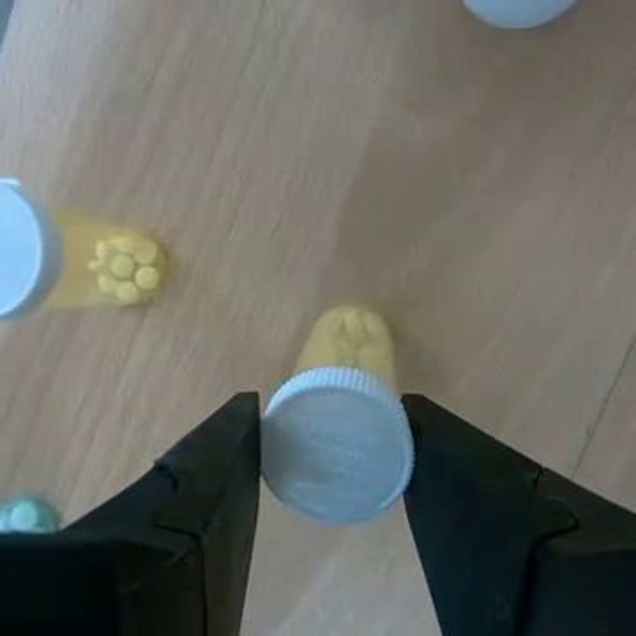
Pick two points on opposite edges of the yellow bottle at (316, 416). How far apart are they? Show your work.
Real size ≈ 2.3 cm
Edges: (264, 416), (407, 416)
Apparent size = 407 - 264 = 143 px
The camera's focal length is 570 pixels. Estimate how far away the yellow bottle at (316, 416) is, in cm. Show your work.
Distance from the camera = focal length × real size / apparent size = 570 × 2.3 / 143 = 9.2 cm
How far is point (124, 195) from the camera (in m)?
0.17
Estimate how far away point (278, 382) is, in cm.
16.1
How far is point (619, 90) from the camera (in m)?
0.14
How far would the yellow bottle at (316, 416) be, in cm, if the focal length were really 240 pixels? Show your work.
Distance from the camera = focal length × real size / apparent size = 240 × 2.3 / 143 = 3.9 cm
